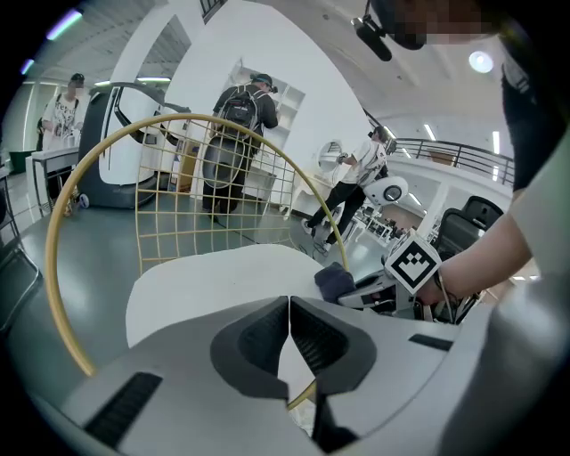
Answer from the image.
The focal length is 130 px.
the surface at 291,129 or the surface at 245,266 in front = surface at 245,266
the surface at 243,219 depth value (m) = 1.51
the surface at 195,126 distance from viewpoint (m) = 1.38
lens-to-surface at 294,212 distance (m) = 2.47
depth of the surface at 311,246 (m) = 1.71
